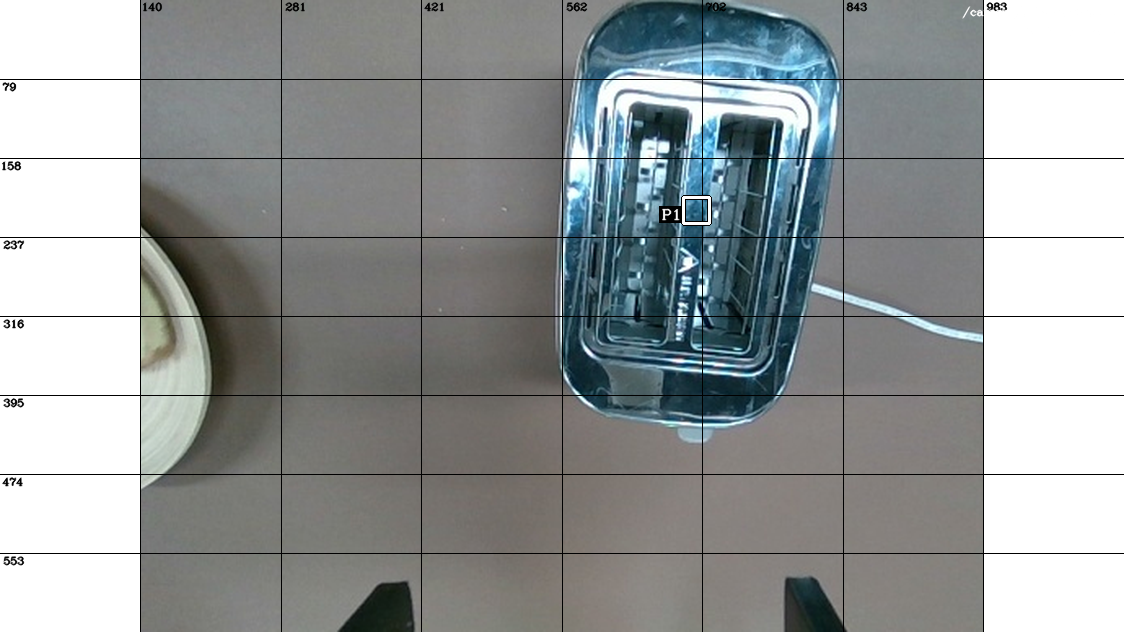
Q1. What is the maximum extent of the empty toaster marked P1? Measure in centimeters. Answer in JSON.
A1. {"estimate_cm": 24.6}

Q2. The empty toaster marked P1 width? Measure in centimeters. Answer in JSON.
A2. {"estimate_cm": 15.5}

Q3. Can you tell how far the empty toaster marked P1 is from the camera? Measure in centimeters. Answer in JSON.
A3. {"estimate_cm": 37.4}

